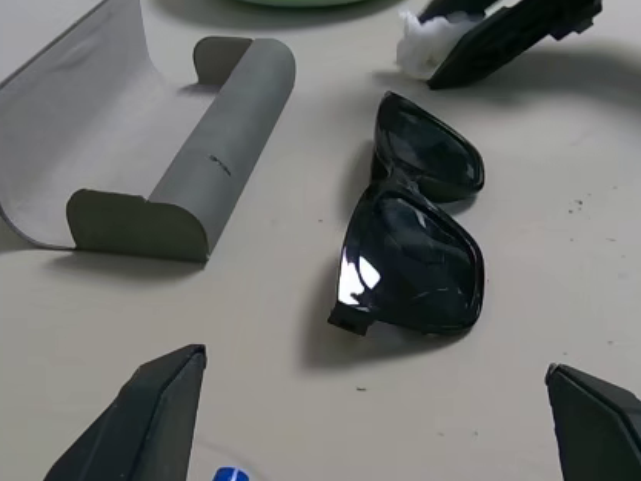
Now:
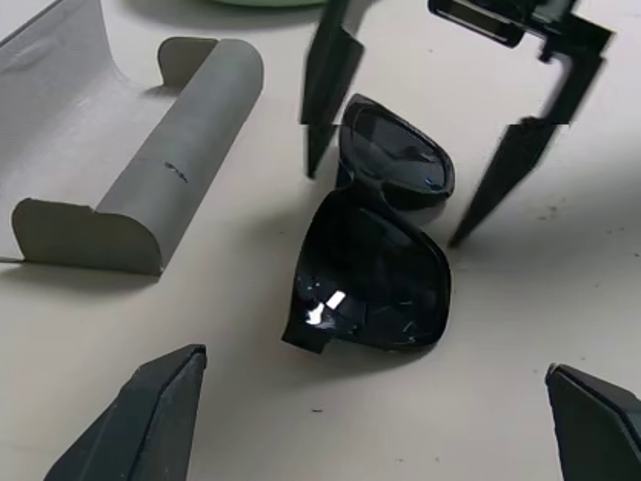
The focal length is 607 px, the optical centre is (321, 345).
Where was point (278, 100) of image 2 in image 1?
[310, 97]
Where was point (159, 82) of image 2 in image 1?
[193, 80]
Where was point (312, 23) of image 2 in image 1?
[341, 23]
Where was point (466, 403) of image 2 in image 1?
[502, 382]
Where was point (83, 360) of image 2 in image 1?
[137, 341]
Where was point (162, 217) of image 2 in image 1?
[208, 207]
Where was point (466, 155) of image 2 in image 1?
[496, 151]
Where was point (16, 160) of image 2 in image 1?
[64, 153]
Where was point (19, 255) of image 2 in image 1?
[71, 244]
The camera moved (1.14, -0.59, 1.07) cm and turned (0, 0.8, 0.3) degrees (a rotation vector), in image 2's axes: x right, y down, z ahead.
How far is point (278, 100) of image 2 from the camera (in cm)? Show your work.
Same point in image 1: (310, 97)
Lens distortion: small
Corrected for the turn = (310, 97) rotated by (0, -0.8, -0.3) degrees = (300, 97)
Parallax in x = 300 − 278 = 22 px
Pixels from centre = 300 − 321 = -21 px
Depth = (focal length × move right − pixels from centre × move ahead) / parallax = (607 × 1.14 − (-21) × 1.07) / 22 = (691.98 − (-22.47)) / 22 = 714.45 / 22 = 32.5 cm
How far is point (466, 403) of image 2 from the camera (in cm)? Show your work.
Same point in image 1: (502, 382)
Lens distortion: small
Corrected for the turn = (502, 382) rotated by (0, -0.8, -0.3) degrees = (493, 381)
Parallax in x = 493 − 466 = 27 px
Pixels from centre = 493 − 321 = 172 px
Depth = (focal length × move right − pixels from centre × move ahead) / parallax = (607 × 1.14 − 172 × 1.07) / 27 = (691.98 − 184.04) / 27 = 507.94 / 27 = 18.8 cm
